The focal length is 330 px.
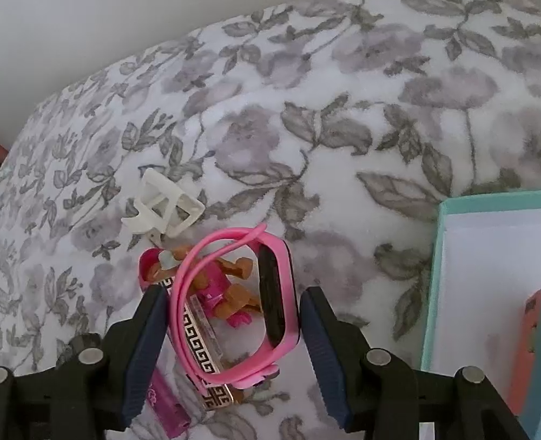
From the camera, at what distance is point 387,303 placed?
16.1cm

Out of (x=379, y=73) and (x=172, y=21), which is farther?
(x=172, y=21)

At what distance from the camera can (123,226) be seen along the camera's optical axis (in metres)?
0.27

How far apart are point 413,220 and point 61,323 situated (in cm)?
30.8

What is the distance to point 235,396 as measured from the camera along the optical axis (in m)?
0.16

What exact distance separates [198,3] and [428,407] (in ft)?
1.57

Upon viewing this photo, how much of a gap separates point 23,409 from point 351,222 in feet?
0.57

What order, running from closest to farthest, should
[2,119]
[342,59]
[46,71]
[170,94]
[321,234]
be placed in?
[321,234] < [342,59] < [170,94] < [46,71] < [2,119]

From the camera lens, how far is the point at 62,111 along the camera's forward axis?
1.692 ft

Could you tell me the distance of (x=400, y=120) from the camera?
7.53 inches

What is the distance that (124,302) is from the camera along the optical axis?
0.24m

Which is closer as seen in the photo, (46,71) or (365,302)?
(365,302)

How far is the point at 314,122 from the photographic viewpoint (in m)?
0.23

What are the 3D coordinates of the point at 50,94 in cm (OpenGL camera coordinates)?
(-55.6, 32.1, -66.9)

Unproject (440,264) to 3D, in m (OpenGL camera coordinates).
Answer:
(0.074, -0.020, -0.131)

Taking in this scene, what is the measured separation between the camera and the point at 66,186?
368 millimetres

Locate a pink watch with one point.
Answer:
(252, 301)

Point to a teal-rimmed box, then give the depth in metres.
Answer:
(436, 274), 0.129 metres

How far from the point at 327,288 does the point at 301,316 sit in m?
0.06
